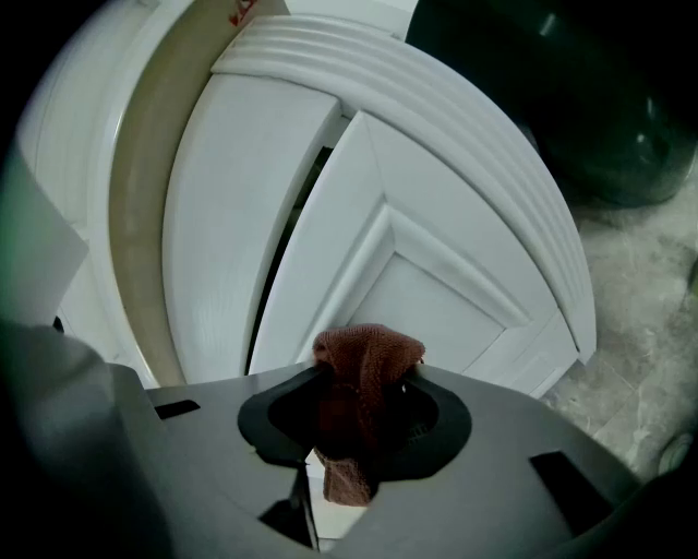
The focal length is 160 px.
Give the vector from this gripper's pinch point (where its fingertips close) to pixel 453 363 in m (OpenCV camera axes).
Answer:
(0.085, 0.014, 0.004)

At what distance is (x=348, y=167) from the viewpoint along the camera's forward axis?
0.210 feet

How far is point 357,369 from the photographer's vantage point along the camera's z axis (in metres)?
0.085

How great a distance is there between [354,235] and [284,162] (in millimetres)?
48

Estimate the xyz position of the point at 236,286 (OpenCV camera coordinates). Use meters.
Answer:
(-0.069, 0.005, 0.085)

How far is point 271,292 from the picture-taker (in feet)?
0.282

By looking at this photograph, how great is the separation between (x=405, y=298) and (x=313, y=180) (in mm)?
76

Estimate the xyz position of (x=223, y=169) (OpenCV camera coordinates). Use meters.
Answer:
(-0.066, -0.055, 0.062)

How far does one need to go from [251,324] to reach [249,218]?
0.224ft

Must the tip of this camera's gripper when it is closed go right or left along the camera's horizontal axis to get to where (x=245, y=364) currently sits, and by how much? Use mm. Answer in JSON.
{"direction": "left", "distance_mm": 83}

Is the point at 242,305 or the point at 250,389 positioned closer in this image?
the point at 250,389

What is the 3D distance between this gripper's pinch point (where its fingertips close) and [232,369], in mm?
103

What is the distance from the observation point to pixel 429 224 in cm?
7.3

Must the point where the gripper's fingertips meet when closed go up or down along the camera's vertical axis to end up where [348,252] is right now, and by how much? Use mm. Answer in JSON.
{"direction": "up", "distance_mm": 65}

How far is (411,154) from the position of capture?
0.201ft

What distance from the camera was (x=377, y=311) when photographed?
9.1 centimetres

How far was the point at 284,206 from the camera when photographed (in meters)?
0.071

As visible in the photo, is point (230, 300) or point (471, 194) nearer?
point (471, 194)

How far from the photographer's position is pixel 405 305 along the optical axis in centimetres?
9.1

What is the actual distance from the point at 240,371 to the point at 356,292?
0.129 metres

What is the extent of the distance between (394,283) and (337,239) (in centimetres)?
3.7

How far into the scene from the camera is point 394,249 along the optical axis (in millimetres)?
77

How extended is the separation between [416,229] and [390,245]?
0.047 ft

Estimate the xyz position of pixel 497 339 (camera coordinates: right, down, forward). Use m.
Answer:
(0.116, 0.049, 0.104)
